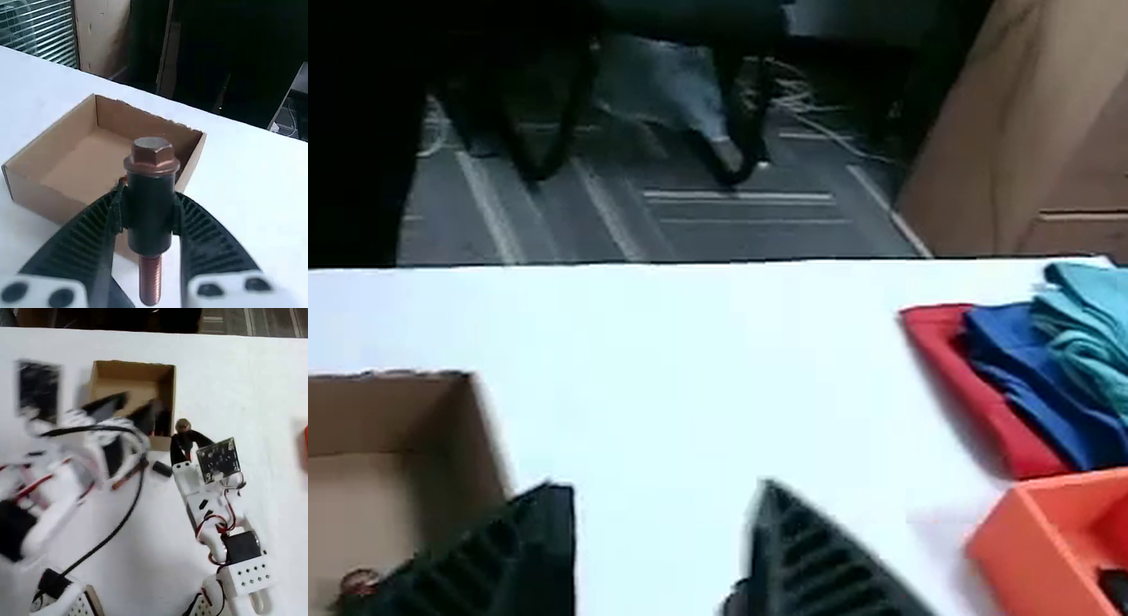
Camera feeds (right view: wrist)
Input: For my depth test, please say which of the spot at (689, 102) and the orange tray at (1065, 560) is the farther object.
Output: The spot at (689, 102).
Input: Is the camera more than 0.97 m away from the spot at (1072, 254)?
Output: Yep.
